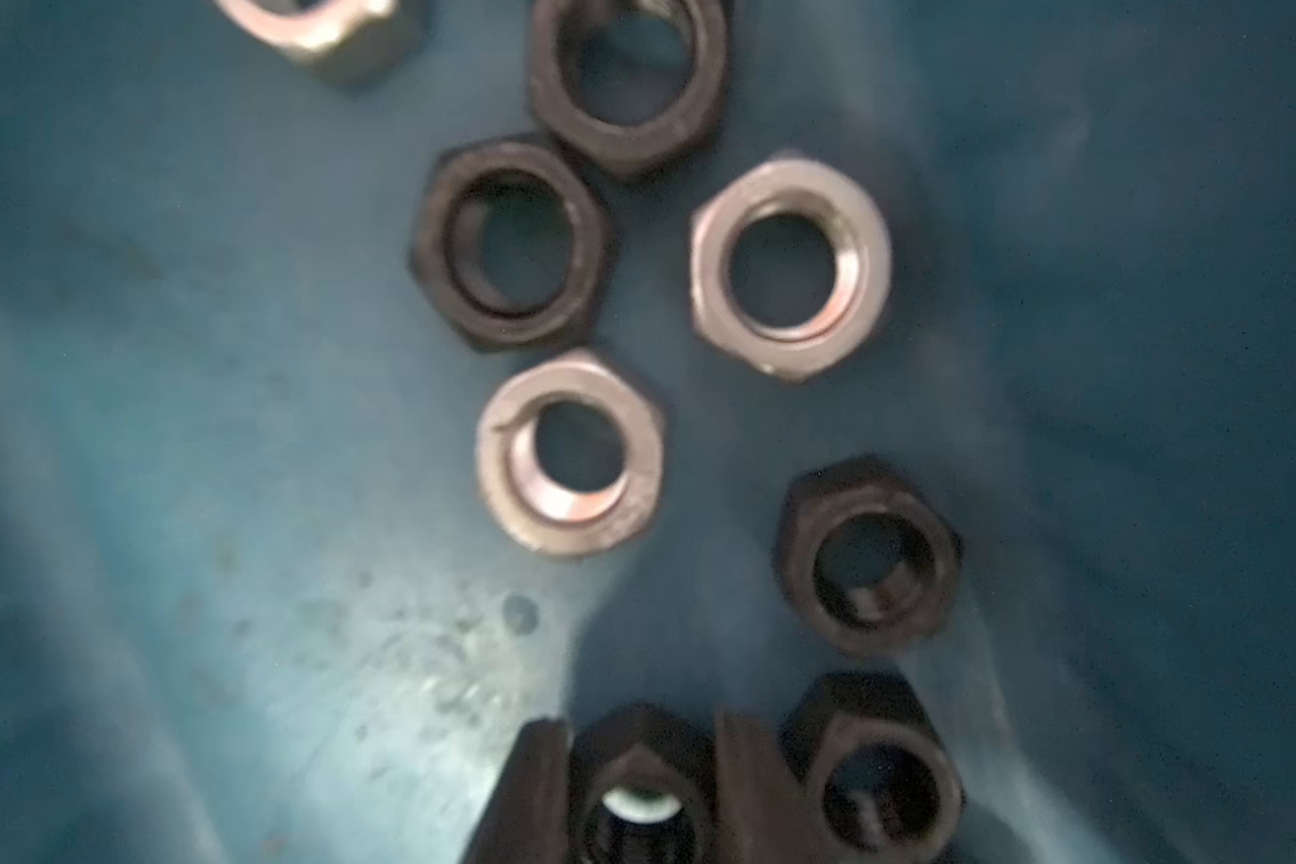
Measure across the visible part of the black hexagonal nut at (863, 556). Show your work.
True span ≈ 2.0 cm
Edge pixels: (800, 616), (923, 502)
Span in the image = √((923 − 800)² + (616 − 502)²) = 168 px
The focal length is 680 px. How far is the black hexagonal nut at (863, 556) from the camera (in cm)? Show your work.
Distance = focal length × true span / span in the image = 680 × 2.0 / 168 = 8.1 cm
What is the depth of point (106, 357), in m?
0.106
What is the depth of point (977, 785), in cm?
9.7
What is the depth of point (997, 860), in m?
0.097
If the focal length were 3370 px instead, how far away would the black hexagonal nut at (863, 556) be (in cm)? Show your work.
Distance = focal length × true span / span in the image = 3370 × 2.0 / 168 = 40.1 cm
